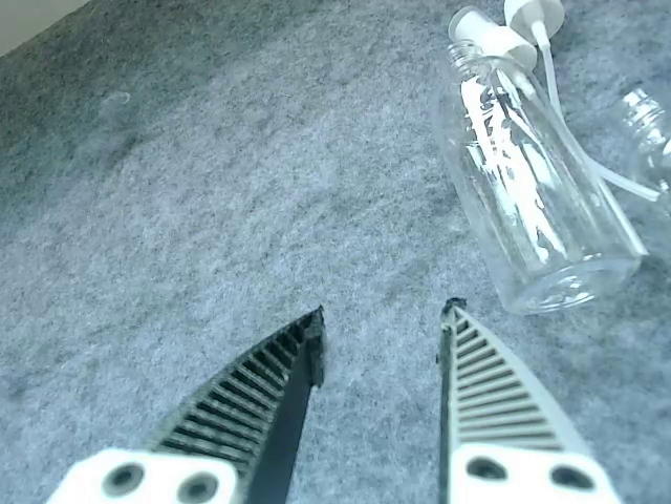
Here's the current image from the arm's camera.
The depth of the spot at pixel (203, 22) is 12.0 in.
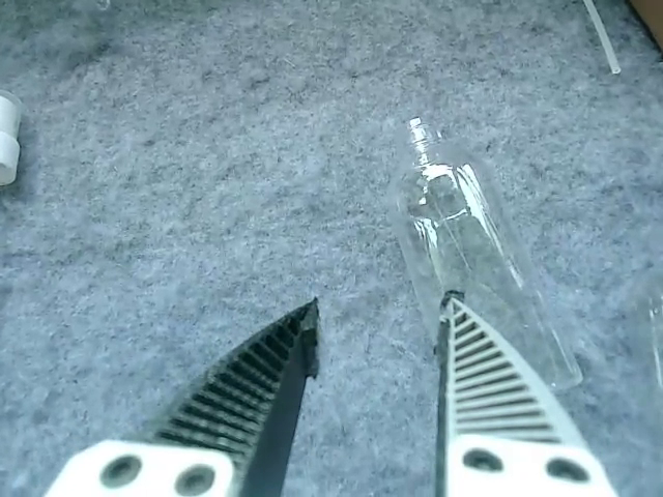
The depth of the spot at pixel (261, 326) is 7.3 in.
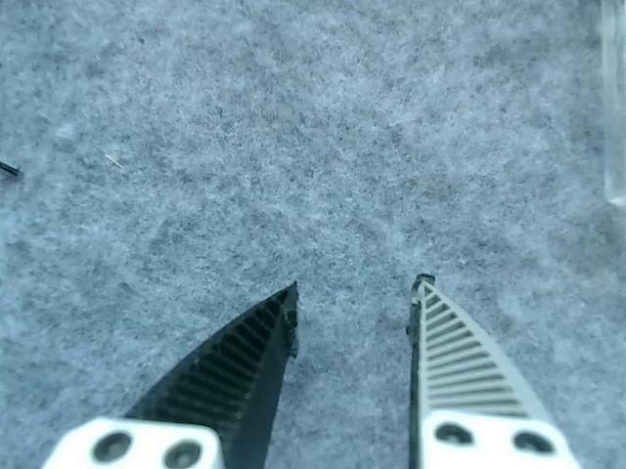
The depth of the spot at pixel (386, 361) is 5.1 in.
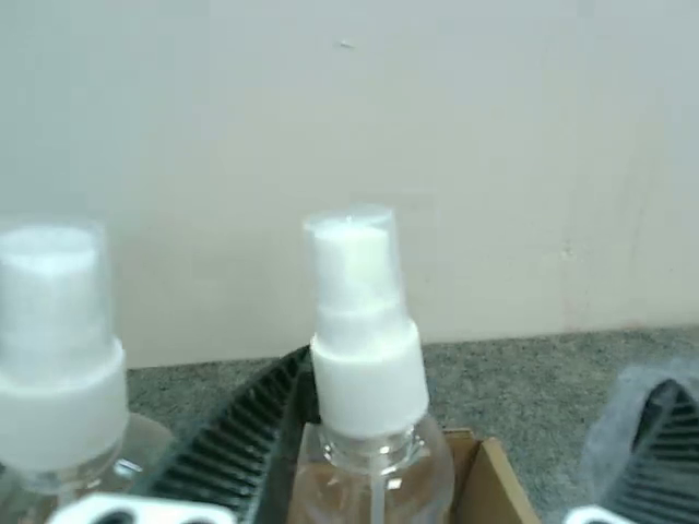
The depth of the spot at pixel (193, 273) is 9.3 in.
